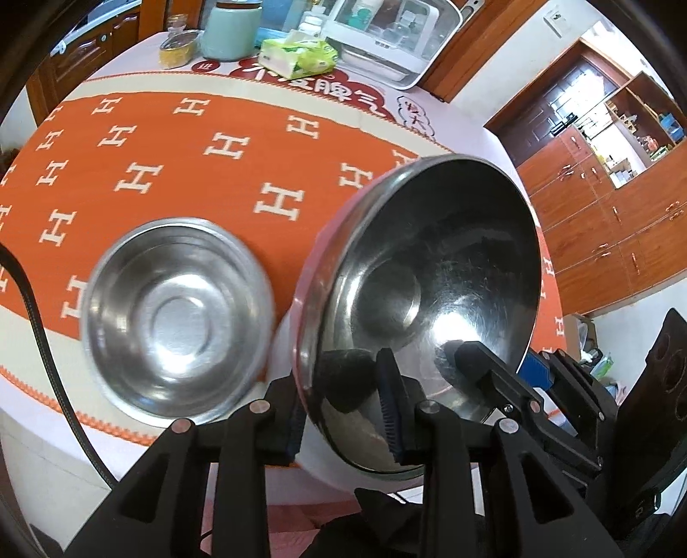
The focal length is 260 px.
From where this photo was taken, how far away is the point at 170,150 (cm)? 23.5
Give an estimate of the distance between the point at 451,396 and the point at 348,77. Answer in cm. 61.4
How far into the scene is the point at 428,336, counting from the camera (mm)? 142
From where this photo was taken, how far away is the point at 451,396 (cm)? 13.2
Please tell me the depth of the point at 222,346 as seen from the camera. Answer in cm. 19.2
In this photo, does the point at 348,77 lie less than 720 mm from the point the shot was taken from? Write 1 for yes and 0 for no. 1
